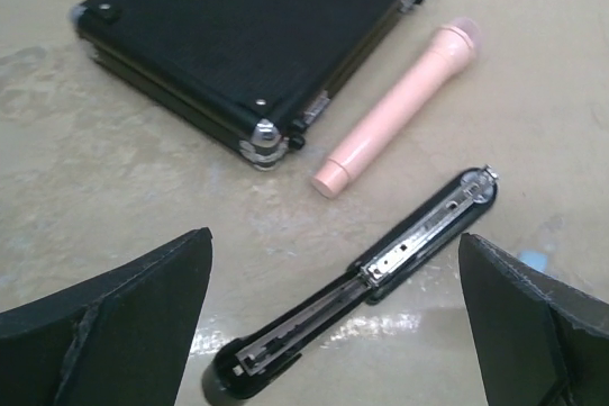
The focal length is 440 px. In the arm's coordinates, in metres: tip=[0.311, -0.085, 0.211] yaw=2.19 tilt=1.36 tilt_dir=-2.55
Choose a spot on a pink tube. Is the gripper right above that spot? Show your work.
Pink tube: at (453, 50)
Where the gripper would land: (317, 318)
Gap right in the picture ≈ 0.120 m
Gap up in the picture ≈ 0.253 m
Picture right, in the arm's axes = (cos(yaw), sin(yaw)) = (cos(2.19), sin(2.19)) = (-0.580, 0.814)
Picture up, in the arm's axes = (-sin(yaw), cos(yaw)) = (-0.814, -0.580)
Move = gap right × picture right + gap up × picture up = 0.120 × (-0.580, 0.814) + 0.253 × (-0.814, -0.580) = (-0.276, -0.049) m
Target = tip + move = (0.311, -0.085) + (-0.276, -0.049) = (0.035, -0.134) m
Distance to move = √((-0.276)² + (-0.049)²) = 0.280 m
Lined up (within 0.02 m)? 0.280 ≥ 0.02, so no
